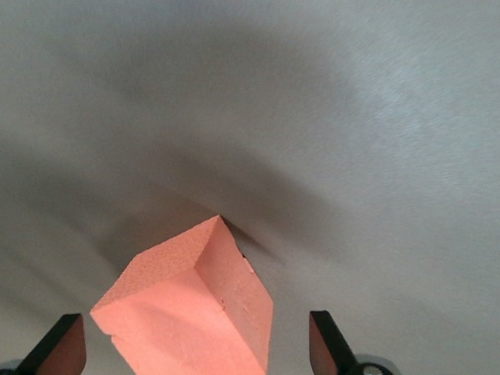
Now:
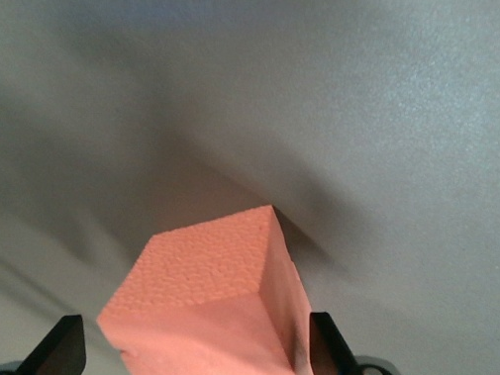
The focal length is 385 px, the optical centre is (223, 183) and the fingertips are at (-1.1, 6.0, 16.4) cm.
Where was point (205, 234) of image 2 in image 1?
[171, 244]
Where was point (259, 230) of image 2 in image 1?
[206, 232]
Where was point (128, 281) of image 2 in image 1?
[114, 285]
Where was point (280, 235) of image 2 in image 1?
[229, 237]
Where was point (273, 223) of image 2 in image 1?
[220, 227]
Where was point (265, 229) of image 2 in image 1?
[210, 230]
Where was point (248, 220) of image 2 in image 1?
[201, 228]
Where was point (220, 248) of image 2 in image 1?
[178, 250]
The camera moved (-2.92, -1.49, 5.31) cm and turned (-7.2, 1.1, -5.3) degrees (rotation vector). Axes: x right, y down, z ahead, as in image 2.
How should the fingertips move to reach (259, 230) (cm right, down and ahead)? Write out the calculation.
Match in image 1: (206, 232)
Lens distortion: small
Corrected for the turn = (206, 232) rotated by (7.2, -1.1, 5.3) degrees = (197, 181)
Disparity in x = 197 - 259 = -62 px
Pixels from centre = 197 - 223 = -26 px
Depth = (focal length * move right - pixels from centre * move ahead) / disparity = (385 * (-2.92) - (-26) * 5.31) / (-62) = (-1124.2 - (-138.06)) / (-62) = -986.14 / (-62) = 15.9 cm
Right of the camera = (x - centre x) * depth / focal length = (259 - 223) * 15.9 / 385 = 1.5 cm
Down from the camera = (y - centre y) * depth / focal length = (230 - 183) * 15.9 / 385 = 1.9 cm
From the fingertips = (right, down, depth) - fingertips = (1.5, 1.9, 15.9) - (-1.1, 6.0, 16.4) = (2.6, -4.1, -0.5) cm
Between the fingers? no
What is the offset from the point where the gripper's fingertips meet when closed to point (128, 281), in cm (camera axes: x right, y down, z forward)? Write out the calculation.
Match in image 1: (114, 285)
Lens distortion: small
Corrected for the turn = (114, 285) rotated by (7.2, -1.1, 5.3) degrees = (102, 225)
Disparity in y = 225 - 281 = -56 px
Pixels from centre = 225 - 183 = 42 px
Depth = (focal length * move down - pixels from centre * move ahead) / disparity = (385 * (-1.49) - 42 * 5.31) / (-56) = (-573.65 - 223.02) / (-56) = -796.67 / (-56) = 14.2 cm
Right of the camera = (x - centre x) * depth / focal length = (128 - 223) * 14.2 / 385 = -3.5 cm
Down from the camera = (y - centre y) * depth / focal length = (281 - 183) * 14.2 / 385 = 3.6 cm
From the fingertips = (right, down, depth) - fingertips = (-3.5, 3.6, 14.2) - (-1.1, 6.0, 16.4) = (-2.4, -2.4, -2.2) cm
Between the fingers? no
